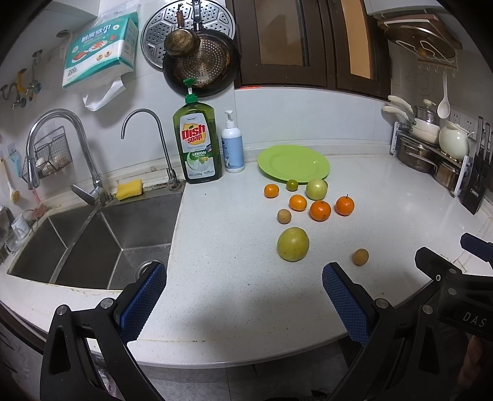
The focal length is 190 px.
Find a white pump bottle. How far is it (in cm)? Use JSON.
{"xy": [233, 148], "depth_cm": 51.8}
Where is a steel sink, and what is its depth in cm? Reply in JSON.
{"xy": [92, 241], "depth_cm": 45.1}
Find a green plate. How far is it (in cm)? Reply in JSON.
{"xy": [293, 166], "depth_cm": 54.8}
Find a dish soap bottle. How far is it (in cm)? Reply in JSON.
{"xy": [198, 144], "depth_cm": 46.2}
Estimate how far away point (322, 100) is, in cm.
54.6
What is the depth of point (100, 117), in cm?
45.2
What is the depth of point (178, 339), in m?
0.186
